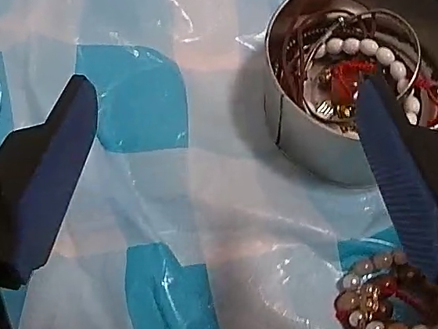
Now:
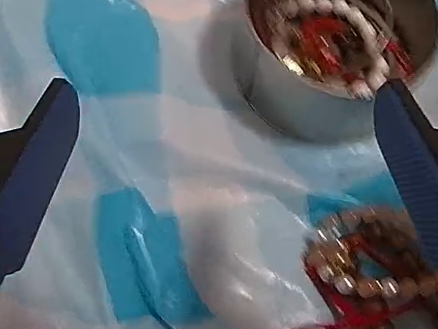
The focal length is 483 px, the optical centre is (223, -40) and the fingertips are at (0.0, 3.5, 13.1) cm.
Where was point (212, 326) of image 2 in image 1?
out of view
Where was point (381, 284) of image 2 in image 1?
[411, 328]
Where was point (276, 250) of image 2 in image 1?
[306, 297]
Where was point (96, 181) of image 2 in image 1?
[124, 235]
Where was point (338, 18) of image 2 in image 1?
[368, 59]
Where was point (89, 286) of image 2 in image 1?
out of view
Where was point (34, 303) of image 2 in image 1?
out of view
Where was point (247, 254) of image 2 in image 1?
[276, 301]
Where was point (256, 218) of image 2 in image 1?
[286, 266]
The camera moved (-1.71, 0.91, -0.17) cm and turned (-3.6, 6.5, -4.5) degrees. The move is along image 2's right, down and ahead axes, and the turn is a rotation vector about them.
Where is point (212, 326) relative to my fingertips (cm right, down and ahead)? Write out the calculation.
Same point in image 1: out of view, so can't triangulate
Depth by eye ≈ 13.7 cm
Right of the camera ≈ -0.4 cm
Down from the camera ≈ 13.1 cm
From the fingertips = (right, down, depth) − fingertips = (-0.4, 13.1, 13.7) − (0.0, 3.5, 13.1) = (-0.4, 9.6, 0.6) cm
Would closing now pinch that exact spot? no
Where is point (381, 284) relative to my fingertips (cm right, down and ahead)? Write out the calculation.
Same point in image 1: (411, 328)
Lens distortion: too large to triangulate
Depth by eye ≈ 15.1 cm
Right of the camera ≈ 6.2 cm
Down from the camera ≈ 12.7 cm
From the fingertips = (right, down, depth) − fingertips = (6.2, 12.7, 15.1) − (0.0, 3.5, 13.1) = (6.2, 9.2, 2.0) cm
Would closing now pinch that exact spot? no
